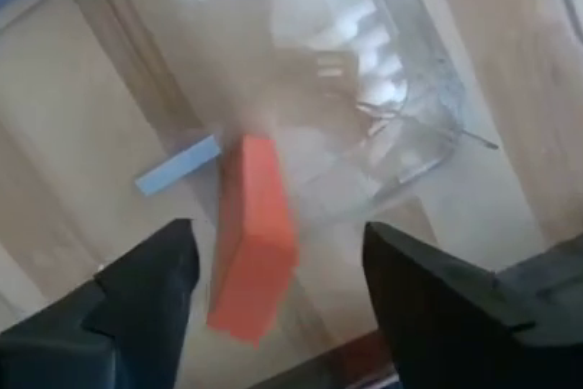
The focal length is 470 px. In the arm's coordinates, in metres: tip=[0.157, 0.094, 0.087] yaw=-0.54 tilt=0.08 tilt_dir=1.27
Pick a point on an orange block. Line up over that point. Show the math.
Orange block: pixel (249, 237)
Spot straight below the gripper: (273, 174)
Error right in the picture ≈ -0.008 m
Error up in the picture ≈ -0.005 m
Picture right, in the arm's axes = (cos(yaw), sin(yaw)) = (cos(-0.54), sin(-0.54)) = (0.858, -0.514)
Picture up, in the arm's axes = (-sin(yaw), cos(yaw)) = (0.514, 0.858)
Move = error right · picture right + error up · picture up = -0.008 · (0.858, -0.514) + (-0.005) · (0.514, 0.858) = (-0.009, 0.000) m
Goal = tip + move = (0.157, 0.094) + (-0.009, 0.000) = (0.148, 0.094) m
Length of the move = √((-0.009)² + 0.000²) = 0.009 m
Lined up before the move (within 0.02 m)? 0.009 < 0.02, so yes
